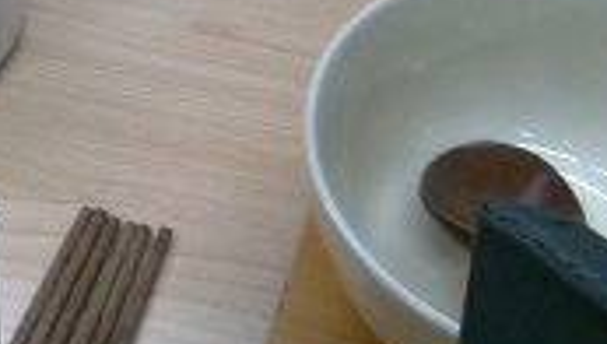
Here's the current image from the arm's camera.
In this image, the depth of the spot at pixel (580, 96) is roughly 234 millimeters.
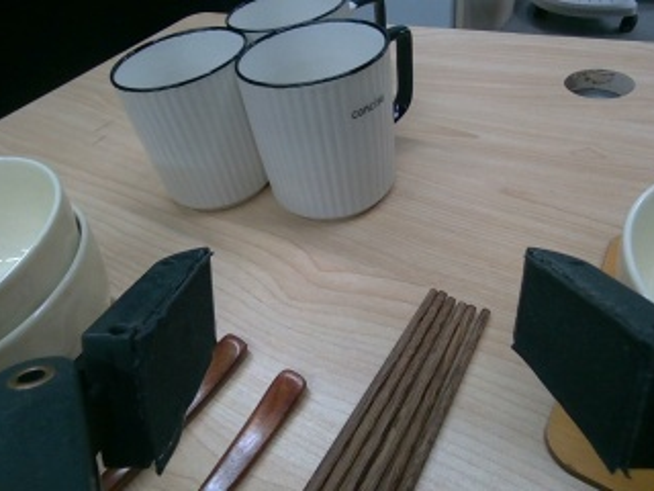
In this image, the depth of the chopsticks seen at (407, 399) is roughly 193 millimeters.
